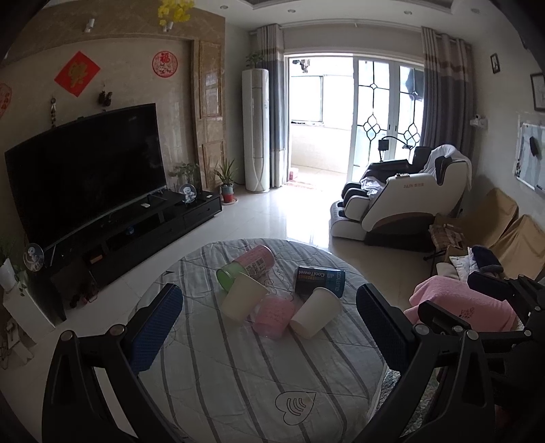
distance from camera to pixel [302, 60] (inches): 103.6
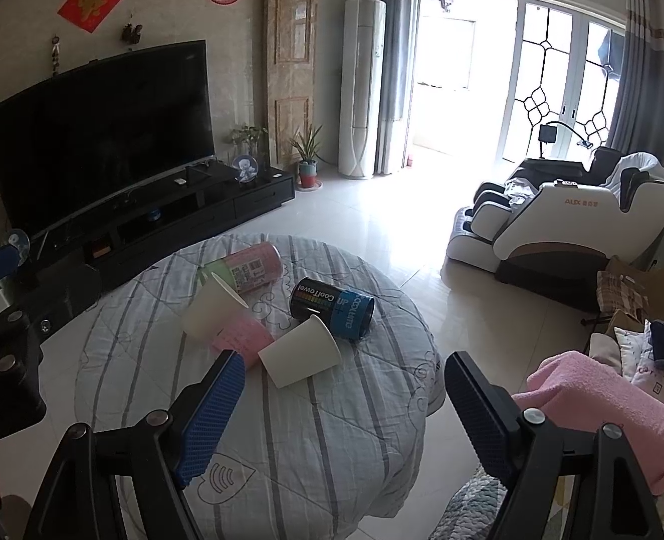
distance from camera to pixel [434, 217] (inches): 90.1
